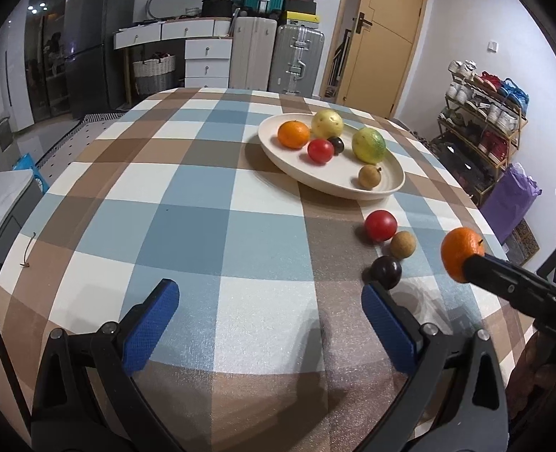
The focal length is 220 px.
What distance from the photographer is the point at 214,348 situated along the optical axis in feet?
0.36

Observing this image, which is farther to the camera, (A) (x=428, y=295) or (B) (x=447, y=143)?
(B) (x=447, y=143)

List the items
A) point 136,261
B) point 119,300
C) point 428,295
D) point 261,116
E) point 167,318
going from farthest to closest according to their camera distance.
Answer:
1. point 261,116
2. point 428,295
3. point 136,261
4. point 119,300
5. point 167,318

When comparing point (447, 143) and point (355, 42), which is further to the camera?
point (355, 42)

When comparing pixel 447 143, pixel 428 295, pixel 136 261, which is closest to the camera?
pixel 136 261

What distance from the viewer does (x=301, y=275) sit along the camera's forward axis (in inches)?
6.18

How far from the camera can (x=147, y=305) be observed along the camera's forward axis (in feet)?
0.26

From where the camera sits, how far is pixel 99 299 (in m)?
0.11

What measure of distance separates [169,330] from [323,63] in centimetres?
233.5

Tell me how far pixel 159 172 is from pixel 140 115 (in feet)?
0.71

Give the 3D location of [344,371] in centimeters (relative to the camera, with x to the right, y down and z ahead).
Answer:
(4.3, 9.2, 11.2)

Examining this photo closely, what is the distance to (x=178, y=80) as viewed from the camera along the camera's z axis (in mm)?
1384

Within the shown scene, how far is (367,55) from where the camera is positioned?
4.813ft

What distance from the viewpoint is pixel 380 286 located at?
0.335ft

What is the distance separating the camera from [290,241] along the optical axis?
17.6 centimetres

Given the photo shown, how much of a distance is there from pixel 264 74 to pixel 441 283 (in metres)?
1.70

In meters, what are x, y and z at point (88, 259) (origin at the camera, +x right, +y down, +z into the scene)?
(-0.148, 0.028, 0.124)

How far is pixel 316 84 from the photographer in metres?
1.87

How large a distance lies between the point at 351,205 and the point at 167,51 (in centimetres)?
209.1

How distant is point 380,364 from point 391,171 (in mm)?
247

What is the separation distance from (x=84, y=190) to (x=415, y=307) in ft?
1.13

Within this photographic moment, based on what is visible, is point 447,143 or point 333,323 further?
point 447,143

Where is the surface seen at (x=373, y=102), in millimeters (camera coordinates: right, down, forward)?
(1036, -1298, 1922)
